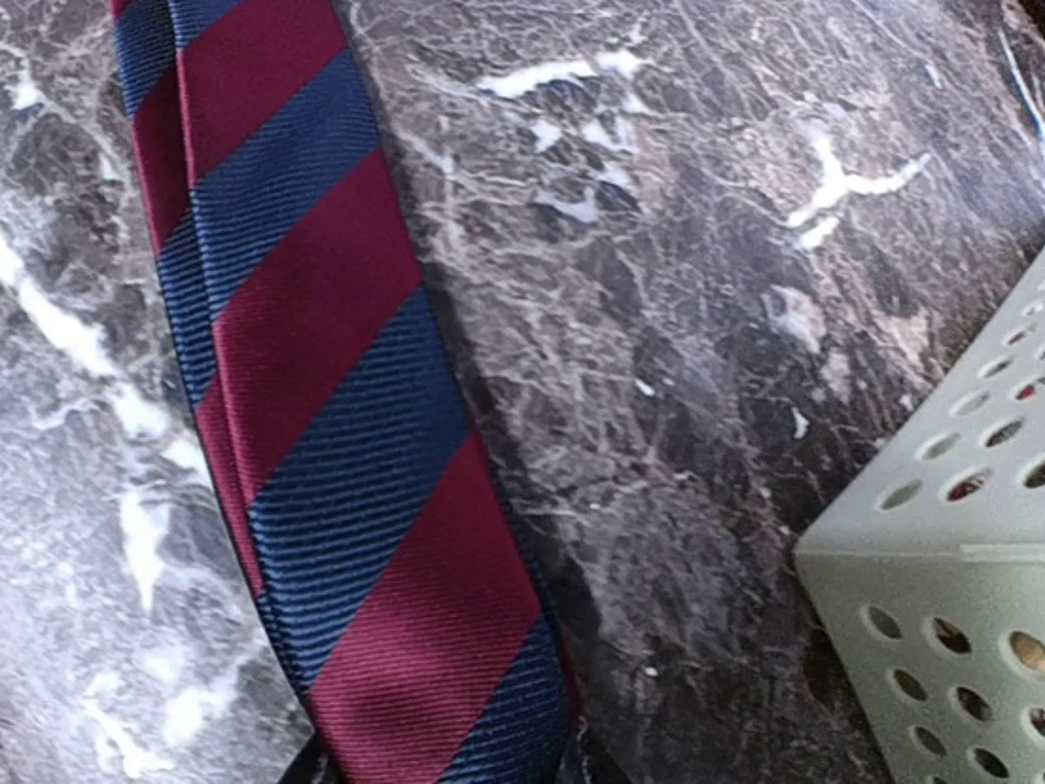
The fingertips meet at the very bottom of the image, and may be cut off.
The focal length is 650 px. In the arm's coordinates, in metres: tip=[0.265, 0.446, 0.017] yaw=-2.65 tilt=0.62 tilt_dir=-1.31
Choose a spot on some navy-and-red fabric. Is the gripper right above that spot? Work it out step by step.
Navy-and-red fabric: pixel (406, 616)
Spot straight below the gripper: (452, 758)
Error right in the picture ≈ -0.008 m
Error up in the picture ≈ 0.025 m
Picture right, in the arm's axes = (cos(yaw), sin(yaw)) = (cos(-2.65), sin(-2.65)) = (-0.882, -0.472)
Picture up, in the arm's axes = (-sin(yaw), cos(yaw)) = (0.472, -0.882)
Move = error right · picture right + error up · picture up = -0.008 · (-0.882, -0.472) + 0.025 · (0.472, -0.882) = (0.019, -0.018) m
Goal = tip + move = (0.265, 0.446) + (0.019, -0.018) = (0.284, 0.428) m
Length of the move = √(0.019² + (-0.018)²) = 0.026 m
Lined up (within 0.02 m)? 0.026 ≥ 0.02, so no
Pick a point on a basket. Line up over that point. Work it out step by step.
Basket: pixel (936, 570)
Spot straight below the gripper: (452, 758)
Error right in the picture ≈ 0.063 m
Error up in the picture ≈ 0.028 m
Picture right, in the arm's axes = (cos(yaw), sin(yaw)) = (cos(-2.65), sin(-2.65)) = (-0.882, -0.472)
Picture up, in the arm's axes = (-sin(yaw), cos(yaw)) = (0.472, -0.882)
Move = error right · picture right + error up · picture up = 0.063 · (-0.882, -0.472) + 0.028 · (0.472, -0.882) = (-0.042, -0.054) m
Goal = tip + move = (0.265, 0.446) + (-0.042, -0.054) = (0.223, 0.392) m
Length of the move = √((-0.042)² + (-0.054)²) = 0.068 m
Lined up already (within 0.02 m)? 0.068 ≥ 0.02, so no
